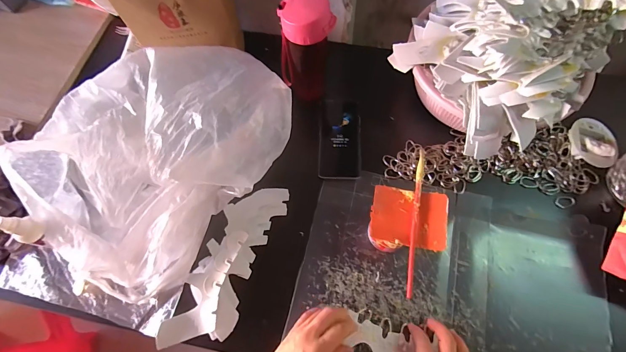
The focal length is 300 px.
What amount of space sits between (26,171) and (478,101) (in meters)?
0.623

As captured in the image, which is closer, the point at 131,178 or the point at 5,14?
the point at 131,178

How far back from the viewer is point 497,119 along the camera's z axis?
407mm

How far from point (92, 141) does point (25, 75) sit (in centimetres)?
49.2

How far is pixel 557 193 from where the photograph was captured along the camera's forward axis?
503 mm

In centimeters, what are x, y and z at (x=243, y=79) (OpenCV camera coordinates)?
(-10.7, -15.0, 47.2)

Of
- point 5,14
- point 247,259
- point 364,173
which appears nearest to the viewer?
point 247,259

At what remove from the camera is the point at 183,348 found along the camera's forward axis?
112.3cm

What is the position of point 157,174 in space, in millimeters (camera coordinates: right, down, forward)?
(-223, -2, 436)

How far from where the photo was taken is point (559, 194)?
1.650ft

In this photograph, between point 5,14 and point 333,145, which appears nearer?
point 333,145

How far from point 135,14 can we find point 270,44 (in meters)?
0.251

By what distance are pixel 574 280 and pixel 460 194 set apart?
199 millimetres

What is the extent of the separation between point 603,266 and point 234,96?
593 millimetres

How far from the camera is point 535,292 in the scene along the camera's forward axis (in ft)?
1.468

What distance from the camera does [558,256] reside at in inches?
18.29

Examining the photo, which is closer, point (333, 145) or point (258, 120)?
point (258, 120)

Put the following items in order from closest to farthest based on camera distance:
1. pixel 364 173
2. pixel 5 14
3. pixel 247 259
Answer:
pixel 247 259, pixel 364 173, pixel 5 14

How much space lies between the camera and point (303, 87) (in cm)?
58.6

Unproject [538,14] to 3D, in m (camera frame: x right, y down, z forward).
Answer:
(0.267, -0.192, 0.361)

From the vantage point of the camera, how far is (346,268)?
18.49 inches

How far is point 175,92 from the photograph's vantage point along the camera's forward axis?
0.450 m

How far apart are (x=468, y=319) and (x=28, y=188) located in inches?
24.80
